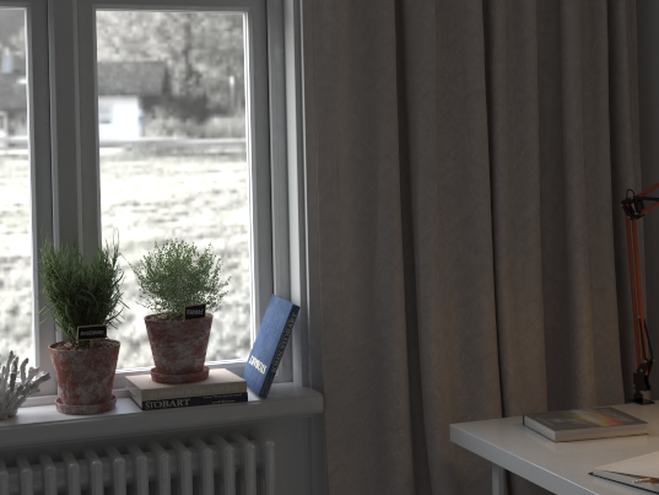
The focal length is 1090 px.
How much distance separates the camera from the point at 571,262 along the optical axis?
262cm

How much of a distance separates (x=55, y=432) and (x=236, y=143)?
790 mm

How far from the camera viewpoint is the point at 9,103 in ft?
7.85

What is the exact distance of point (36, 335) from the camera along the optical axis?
2434 millimetres

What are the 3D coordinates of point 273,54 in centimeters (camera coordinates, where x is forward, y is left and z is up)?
(256, 13, 46)

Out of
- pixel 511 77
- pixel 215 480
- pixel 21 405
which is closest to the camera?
pixel 21 405

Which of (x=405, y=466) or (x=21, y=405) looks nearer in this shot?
(x=21, y=405)

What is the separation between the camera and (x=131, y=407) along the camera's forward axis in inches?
94.2

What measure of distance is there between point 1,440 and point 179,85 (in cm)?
89

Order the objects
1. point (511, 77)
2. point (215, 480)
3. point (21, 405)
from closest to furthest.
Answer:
1. point (21, 405)
2. point (215, 480)
3. point (511, 77)

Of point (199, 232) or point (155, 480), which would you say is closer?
point (155, 480)

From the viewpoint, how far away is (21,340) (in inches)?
96.1

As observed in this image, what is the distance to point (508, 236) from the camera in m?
2.59

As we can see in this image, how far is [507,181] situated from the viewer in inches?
102

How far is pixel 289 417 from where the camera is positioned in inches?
99.5

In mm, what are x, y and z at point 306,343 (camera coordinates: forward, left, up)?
(2570, 56, -222)

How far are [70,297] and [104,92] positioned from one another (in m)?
0.49

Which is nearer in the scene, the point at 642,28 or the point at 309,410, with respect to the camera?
the point at 309,410

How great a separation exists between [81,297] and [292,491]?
69cm

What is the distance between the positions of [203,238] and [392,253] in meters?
0.46

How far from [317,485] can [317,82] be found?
933 millimetres

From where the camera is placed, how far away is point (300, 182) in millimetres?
2534

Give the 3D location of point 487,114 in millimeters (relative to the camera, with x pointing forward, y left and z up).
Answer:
(2633, -382, 321)
